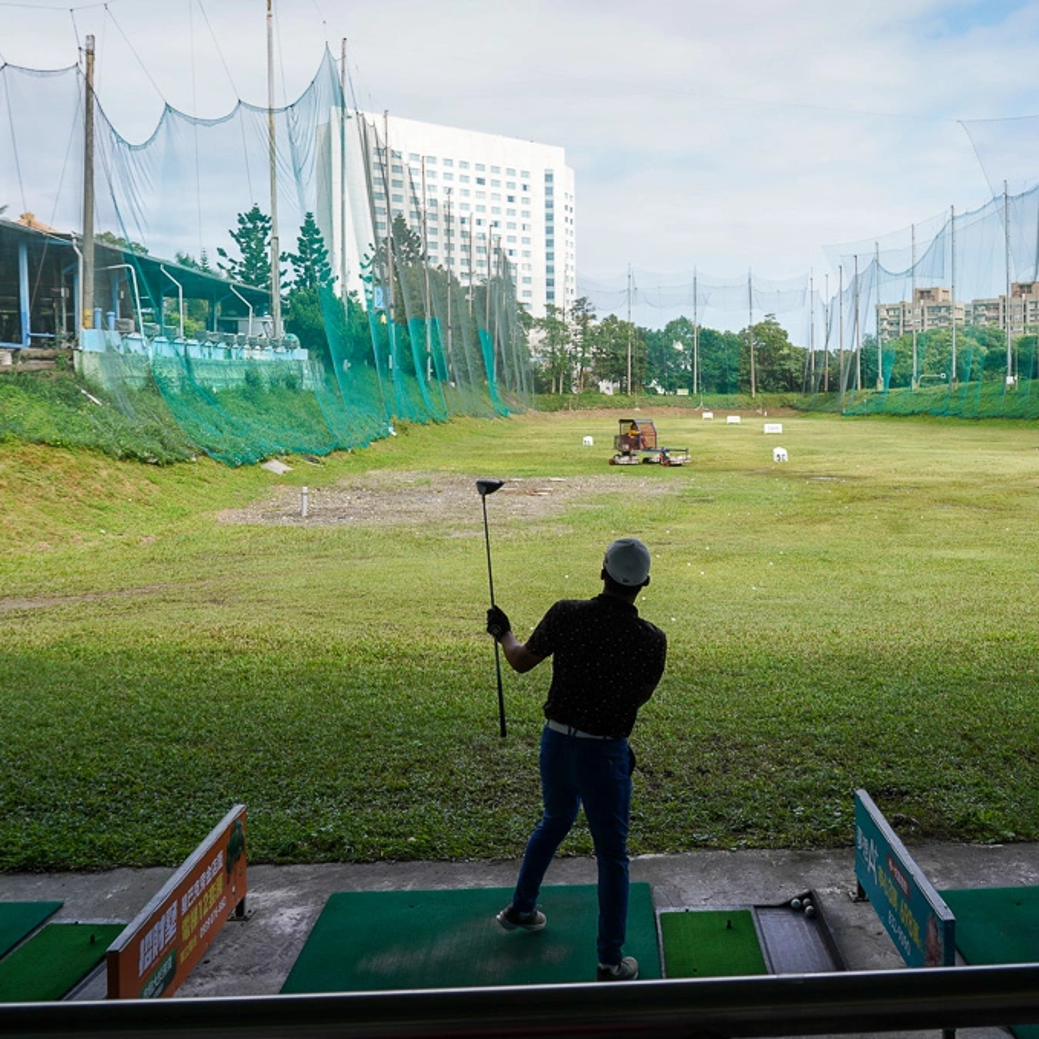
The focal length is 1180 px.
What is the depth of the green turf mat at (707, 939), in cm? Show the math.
Edges: (662, 946), (759, 943)
Actual span ≈ 29.7 cm
Apparent span = √((759 − 662)² + (946 − 943)²) = 97 px
Distance from the camera = focal length × actual span ÷ apparent span = 1180 × 29.7 ÷ 97 = 361.3 cm
